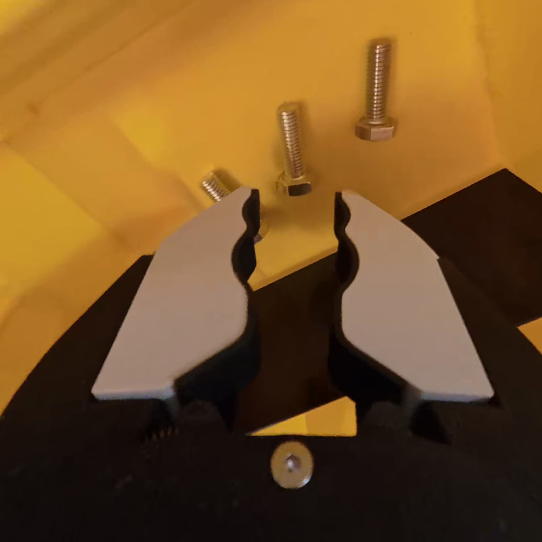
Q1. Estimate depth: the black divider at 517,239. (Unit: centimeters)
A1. 14.0 cm

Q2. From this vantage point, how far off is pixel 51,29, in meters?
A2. 0.048 m

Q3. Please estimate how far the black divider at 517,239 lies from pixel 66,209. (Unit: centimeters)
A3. 19.1 cm

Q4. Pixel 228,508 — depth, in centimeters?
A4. 5.1 cm

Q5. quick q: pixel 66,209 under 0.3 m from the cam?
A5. yes

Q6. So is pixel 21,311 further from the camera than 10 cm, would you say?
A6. yes

